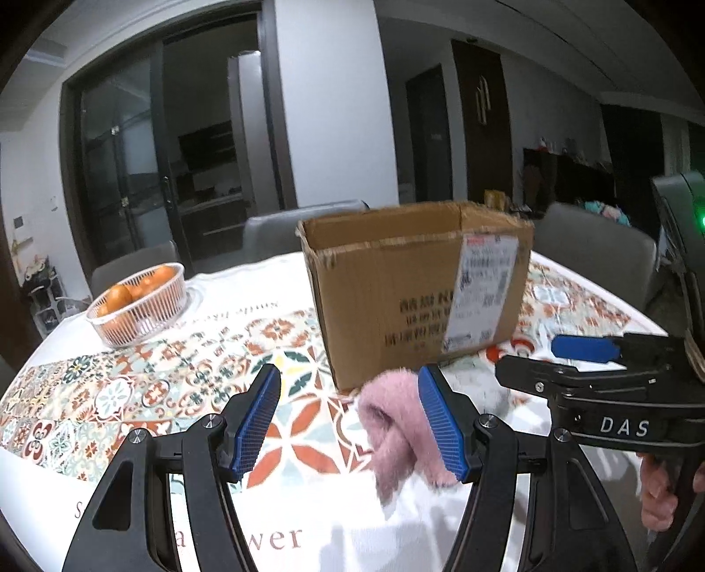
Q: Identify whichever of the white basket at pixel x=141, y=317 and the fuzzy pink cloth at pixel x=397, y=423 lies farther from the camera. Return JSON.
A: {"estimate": "white basket"}
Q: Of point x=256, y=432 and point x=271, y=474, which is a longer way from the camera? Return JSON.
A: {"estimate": "point x=271, y=474"}
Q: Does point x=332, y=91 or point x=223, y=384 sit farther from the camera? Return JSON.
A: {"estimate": "point x=332, y=91"}
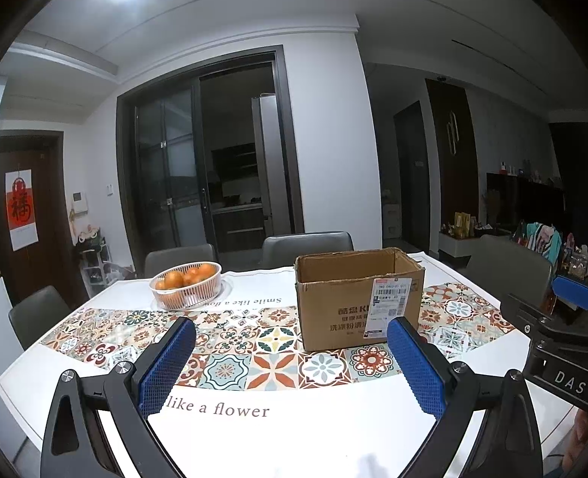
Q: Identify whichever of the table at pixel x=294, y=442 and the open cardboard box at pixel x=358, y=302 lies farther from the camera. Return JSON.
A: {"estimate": "open cardboard box"}
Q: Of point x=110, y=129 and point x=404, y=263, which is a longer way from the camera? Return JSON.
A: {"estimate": "point x=110, y=129"}
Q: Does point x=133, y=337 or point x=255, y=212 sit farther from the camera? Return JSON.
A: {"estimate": "point x=255, y=212"}
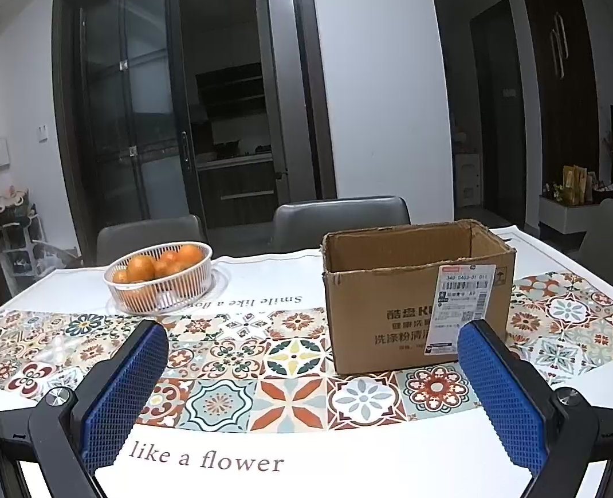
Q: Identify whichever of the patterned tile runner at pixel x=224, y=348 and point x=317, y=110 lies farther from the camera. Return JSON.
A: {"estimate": "point x=317, y=110"}
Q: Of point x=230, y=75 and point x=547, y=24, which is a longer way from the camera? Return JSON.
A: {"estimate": "point x=230, y=75"}
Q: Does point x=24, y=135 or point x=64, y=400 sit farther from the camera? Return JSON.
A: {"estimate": "point x=24, y=135"}
